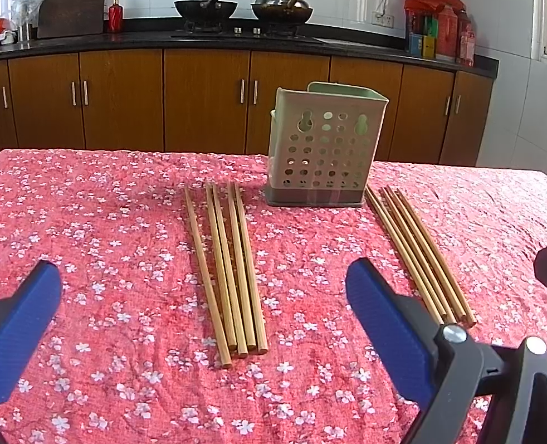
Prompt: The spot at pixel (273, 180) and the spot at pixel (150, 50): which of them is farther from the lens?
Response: the spot at pixel (150, 50)

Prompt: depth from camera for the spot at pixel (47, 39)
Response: 4.6ft

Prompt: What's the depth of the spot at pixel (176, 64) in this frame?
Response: 4.3ft

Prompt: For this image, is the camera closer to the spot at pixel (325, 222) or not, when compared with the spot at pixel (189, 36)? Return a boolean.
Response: true

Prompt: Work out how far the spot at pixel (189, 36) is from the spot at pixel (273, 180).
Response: 4.2ft

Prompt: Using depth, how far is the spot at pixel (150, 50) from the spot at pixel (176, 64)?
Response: 0.4ft

